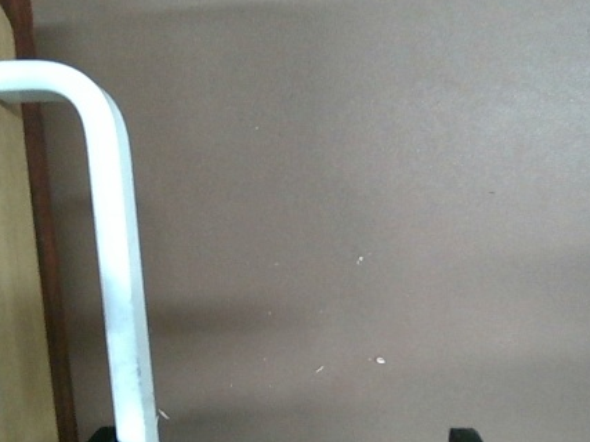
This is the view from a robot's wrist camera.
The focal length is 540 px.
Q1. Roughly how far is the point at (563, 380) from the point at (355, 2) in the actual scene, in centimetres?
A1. 22.5 centimetres

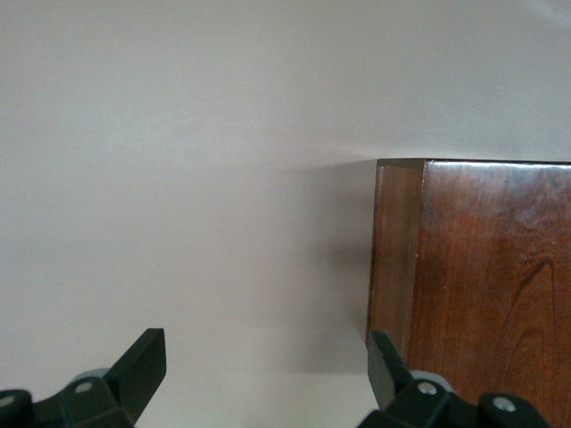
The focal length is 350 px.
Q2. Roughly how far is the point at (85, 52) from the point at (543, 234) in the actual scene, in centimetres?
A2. 72.6 centimetres

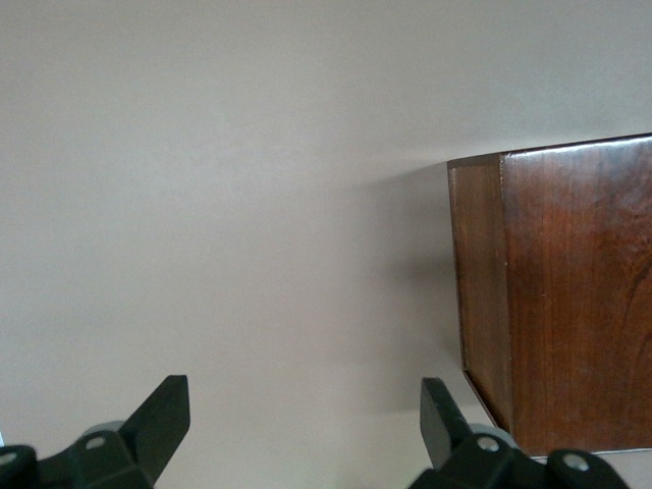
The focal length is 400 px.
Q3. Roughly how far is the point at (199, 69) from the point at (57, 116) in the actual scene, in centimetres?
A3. 23.9 centimetres

